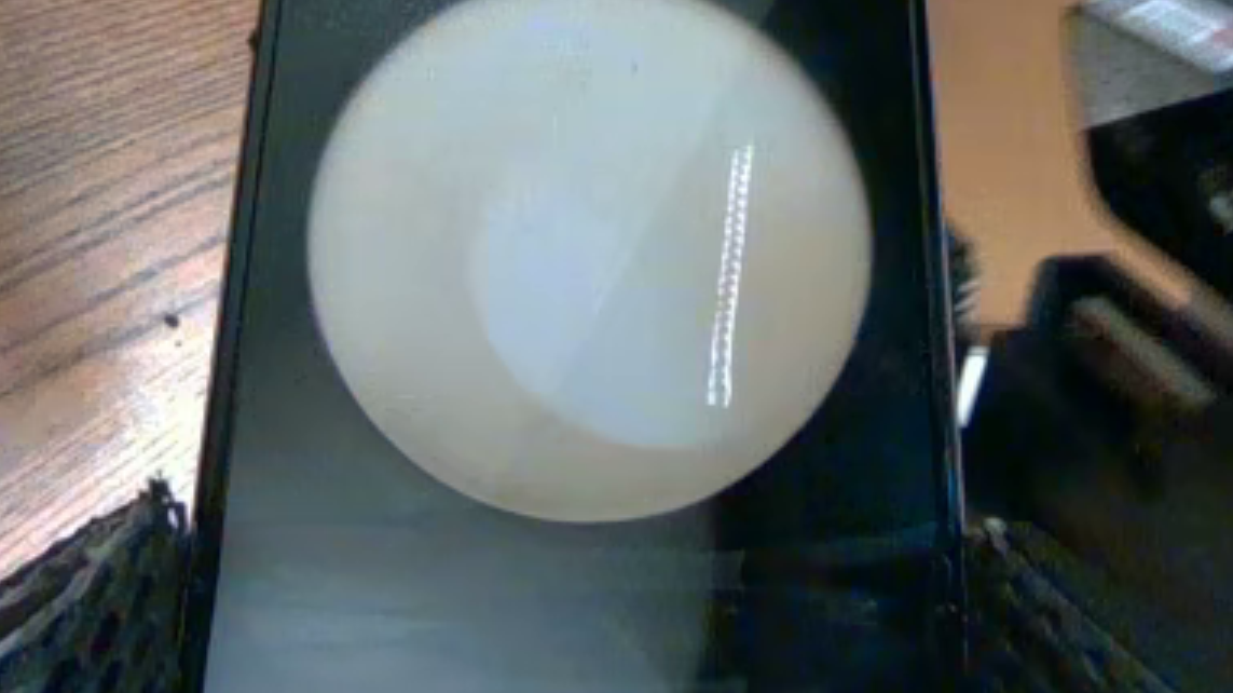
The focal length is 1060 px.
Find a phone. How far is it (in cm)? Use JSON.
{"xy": [574, 532], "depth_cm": 9.4}
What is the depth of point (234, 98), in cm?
23.0
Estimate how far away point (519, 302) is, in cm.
9.5
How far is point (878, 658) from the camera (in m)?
0.09
